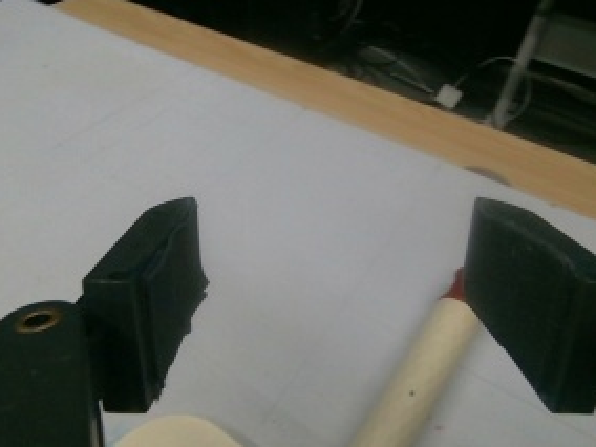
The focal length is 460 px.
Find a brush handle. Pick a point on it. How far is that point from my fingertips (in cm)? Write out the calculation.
Where the fingertips would meet: pixel (332, 251), depth ≈ 11.2 cm
Brush handle: pixel (382, 441), depth ≈ 17.9 cm
Ahead = object depth - fingertip depth = 17.9 - 11.2 = 6.7 cm
Right of the fingertips ≈ 2.5 cm
Down from the fingertips ≈ 8.0 cm
Total distance = sqrt(ahead^2 + right^2 + down^2) = sqrt(6.7^2 + 2.5^2 + 8.0^2) = 10.7 cm
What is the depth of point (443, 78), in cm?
165.3
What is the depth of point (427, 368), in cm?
19.8
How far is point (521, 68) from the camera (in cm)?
136.7
